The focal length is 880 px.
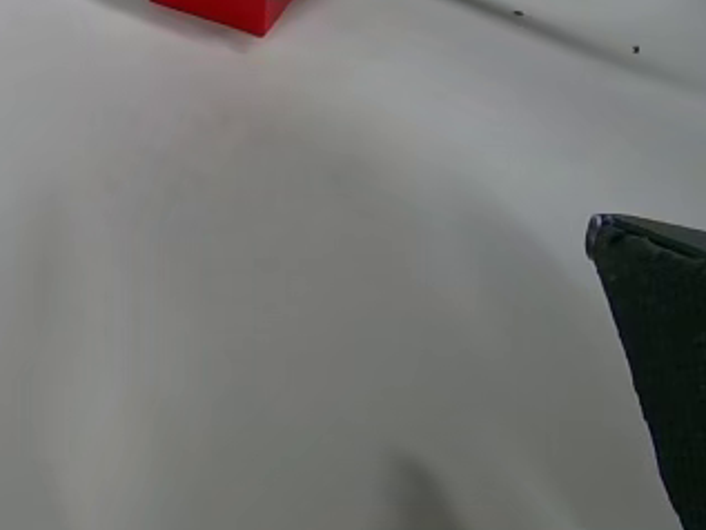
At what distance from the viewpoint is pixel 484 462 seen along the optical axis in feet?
0.46

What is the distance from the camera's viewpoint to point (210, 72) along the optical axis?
0.19m

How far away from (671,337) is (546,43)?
0.14 meters

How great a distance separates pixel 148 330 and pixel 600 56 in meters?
0.13

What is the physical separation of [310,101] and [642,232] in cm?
10.5

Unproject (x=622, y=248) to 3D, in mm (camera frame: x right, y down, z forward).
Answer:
(29, -2, 103)

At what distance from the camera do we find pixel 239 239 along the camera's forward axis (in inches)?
6.42

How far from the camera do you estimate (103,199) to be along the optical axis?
164 millimetres

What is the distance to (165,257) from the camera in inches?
6.21

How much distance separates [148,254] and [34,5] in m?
0.08

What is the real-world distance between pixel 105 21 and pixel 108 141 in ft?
0.14

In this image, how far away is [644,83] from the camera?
21.5 centimetres

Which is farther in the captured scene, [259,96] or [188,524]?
[259,96]

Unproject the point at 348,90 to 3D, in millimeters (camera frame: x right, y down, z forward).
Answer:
(-1, -39, 196)

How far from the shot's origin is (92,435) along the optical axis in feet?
0.44

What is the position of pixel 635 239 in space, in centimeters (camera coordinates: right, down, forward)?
(3.0, -0.3, 10.0)

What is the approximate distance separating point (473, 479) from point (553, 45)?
12.1cm

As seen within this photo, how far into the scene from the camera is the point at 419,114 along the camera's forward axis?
7.67 inches

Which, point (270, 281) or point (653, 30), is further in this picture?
point (653, 30)

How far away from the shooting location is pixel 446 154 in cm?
18.7
